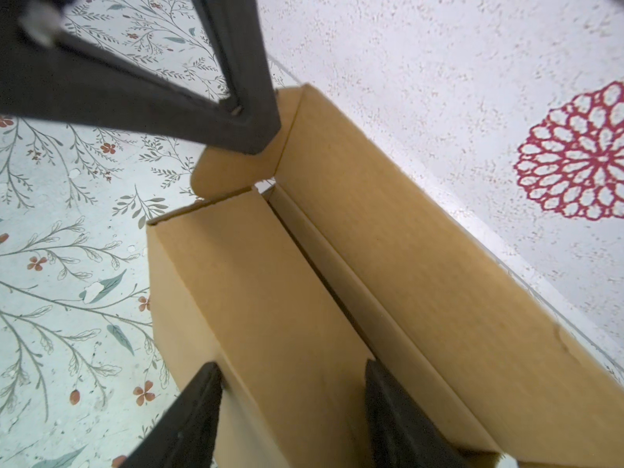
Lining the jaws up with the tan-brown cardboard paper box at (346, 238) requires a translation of 0.023 m to the right and 0.032 m up.
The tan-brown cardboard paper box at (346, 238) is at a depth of 0.118 m.
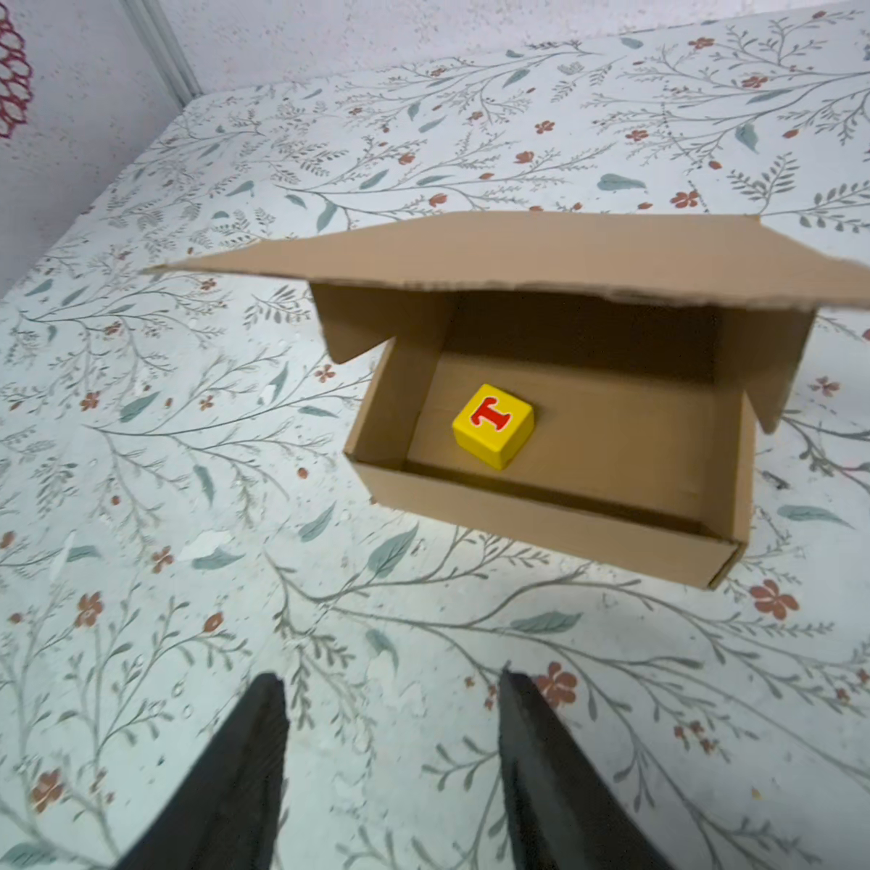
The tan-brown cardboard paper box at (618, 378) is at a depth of 0.258 m.
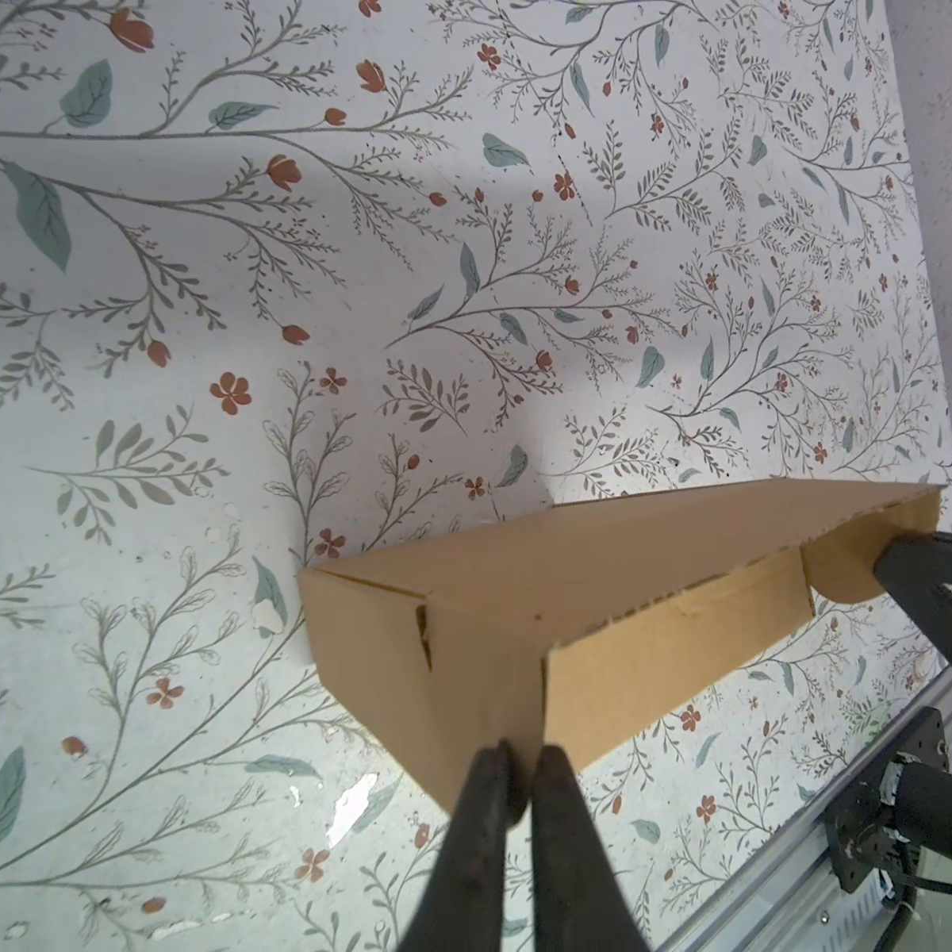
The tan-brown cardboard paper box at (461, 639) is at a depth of 0.110 m.
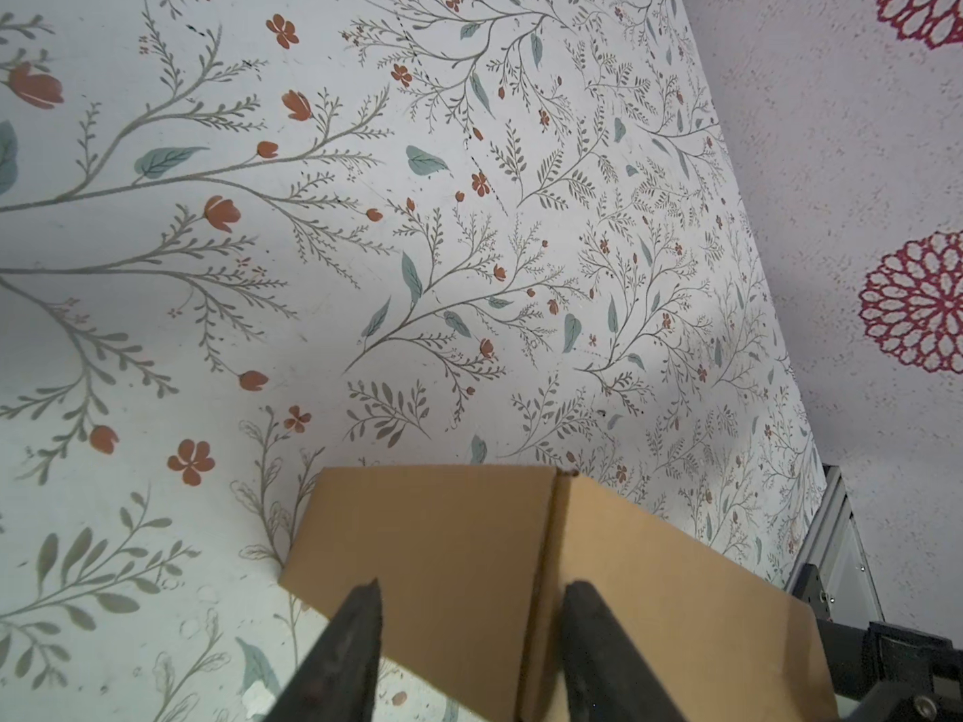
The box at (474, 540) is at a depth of 0.111 m.
